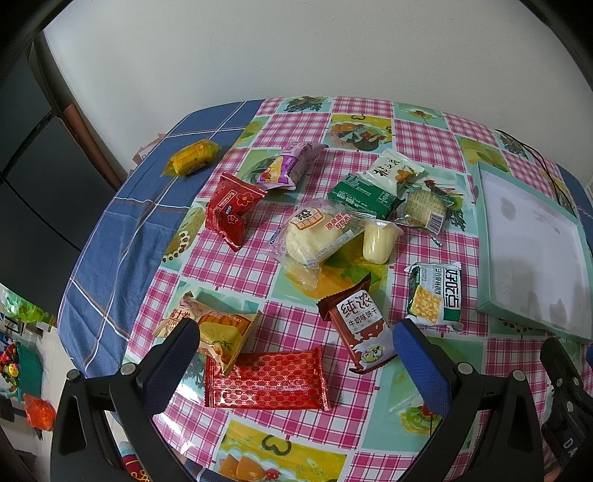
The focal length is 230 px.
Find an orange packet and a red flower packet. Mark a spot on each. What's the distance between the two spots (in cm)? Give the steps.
Orange packet: at (219, 330), depth ≈ 18.5 cm
Red flower packet: at (230, 210), depth ≈ 24.6 cm
Offset in the image plane ≈ 11.7 cm
Depth offset = 24.6 − 18.5 = 6.1 cm
Straight-line distance = √(offset in the image plane² + depth offset²) = √(11.7² + 6.1²) = 13.2 cm
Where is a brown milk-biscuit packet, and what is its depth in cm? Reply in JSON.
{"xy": [358, 326], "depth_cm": 18.0}
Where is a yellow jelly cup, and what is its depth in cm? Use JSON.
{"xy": [378, 243], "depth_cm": 21.1}
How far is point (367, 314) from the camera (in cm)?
18.4
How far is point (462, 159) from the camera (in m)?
0.283
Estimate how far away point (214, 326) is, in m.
0.186
